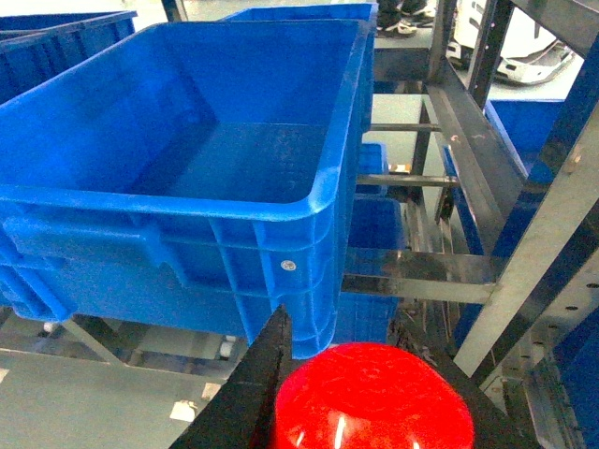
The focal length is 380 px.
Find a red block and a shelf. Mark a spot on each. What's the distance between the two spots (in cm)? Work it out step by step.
Red block: at (370, 398), depth ≈ 6.2 cm
Shelf: at (524, 243), depth ≈ 33.1 cm
Gap across the image ≈ 18.5 cm
Depth gap = 33.1 - 6.2 = 26.9 cm
Distance = √(gap across the image² + depth gap²) = √(18.5² + 26.9²) = 32.6 cm
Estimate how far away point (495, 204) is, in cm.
50.6
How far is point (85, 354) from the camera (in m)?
0.826
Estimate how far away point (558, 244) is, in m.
0.325
